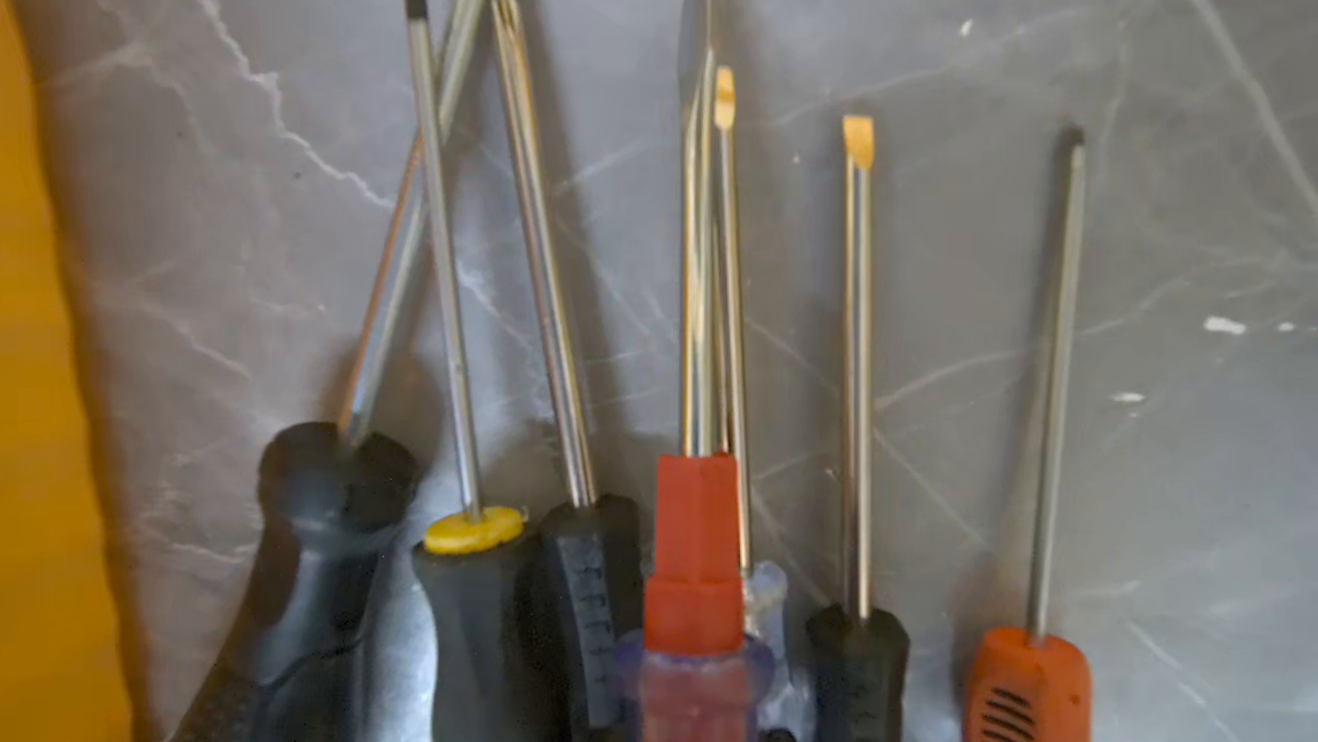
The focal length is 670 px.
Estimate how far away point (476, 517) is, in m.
0.10
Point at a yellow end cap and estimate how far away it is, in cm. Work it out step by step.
Position in the image: (459, 536)
Edges: (424, 541), (525, 521)
Size in the image = sqrt((525 - 424)^2 + (541 - 521)^2) = 103 px
Physical size ≈ 1.4 cm
Distance = focal length * physical size / size in the image = 670 * 1.4 / 103 = 9.1 cm
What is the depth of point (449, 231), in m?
0.10
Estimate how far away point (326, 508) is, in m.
0.10
